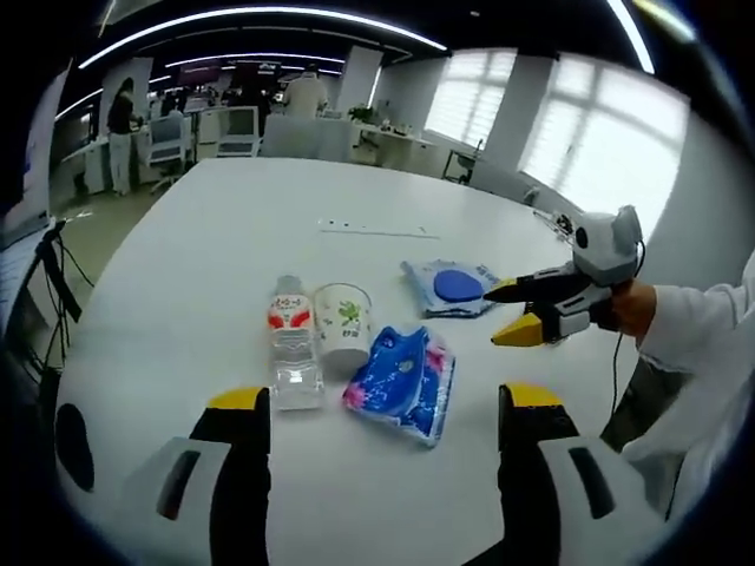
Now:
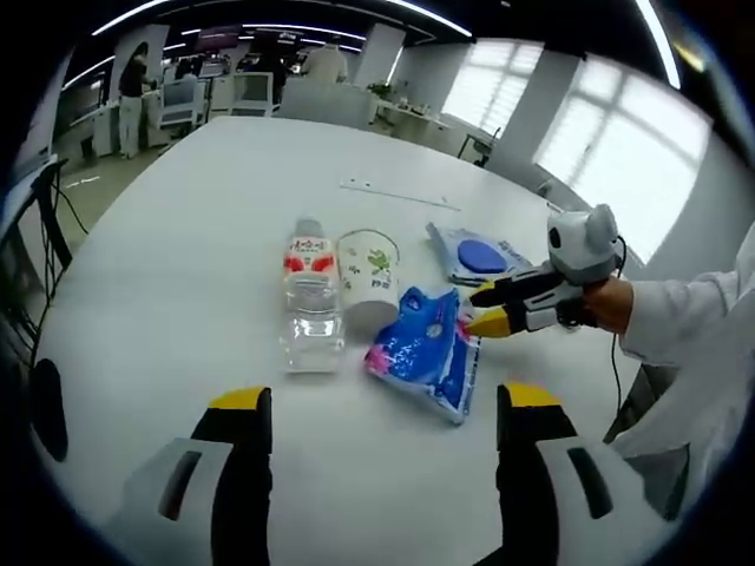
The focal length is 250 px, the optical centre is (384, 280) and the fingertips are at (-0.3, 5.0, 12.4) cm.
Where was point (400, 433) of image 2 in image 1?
[376, 458]
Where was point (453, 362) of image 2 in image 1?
[423, 393]
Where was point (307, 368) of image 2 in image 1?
[292, 406]
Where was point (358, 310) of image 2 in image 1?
[332, 357]
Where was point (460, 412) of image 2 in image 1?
[432, 437]
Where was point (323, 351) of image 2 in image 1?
[306, 392]
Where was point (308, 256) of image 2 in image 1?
[287, 313]
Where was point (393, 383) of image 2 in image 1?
[368, 416]
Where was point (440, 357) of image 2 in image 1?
[410, 390]
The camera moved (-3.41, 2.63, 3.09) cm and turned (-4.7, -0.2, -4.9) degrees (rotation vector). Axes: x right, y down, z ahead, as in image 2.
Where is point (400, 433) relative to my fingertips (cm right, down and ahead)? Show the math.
In image 1: (376, 458)
Lens distortion: too large to triangulate
Depth: about 18.1 cm
Right of the camera: about 1.4 cm
Down from the camera: about 12.8 cm
Offset = (right, down, depth) - fingertips = (1.4, 12.8, 18.1) - (-0.3, 5.0, 12.4) = (1.7, 7.8, 5.7) cm
Between the fingers? no
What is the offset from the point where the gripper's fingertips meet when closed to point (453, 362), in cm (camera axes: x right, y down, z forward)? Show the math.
In image 1: (423, 393)
Lens distortion: small
Corrected for the turn = (423, 393) rotated by (4.7, 0.2, 4.9) degrees = (414, 372)
Shift in x = 414 - 453 = -39 px
Pixels from centre = 414 - 384 = 30 px
Depth = (focal length * move right - pixels from centre * move ahead) / shift = (250 * (-3.41) - 30 * 3.09) / (-39) = (-852.5 - 92.7) / (-39) = -945.2 / (-39) = 24.2 cm
Right of the camera: about 7.2 cm
Down from the camera: about 8.5 cm
Offset = (right, down, depth) - fingertips = (7.2, 8.5, 24.2) - (-0.3, 5.0, 12.4) = (7.5, 3.5, 11.8) cm
Between the fingers? no
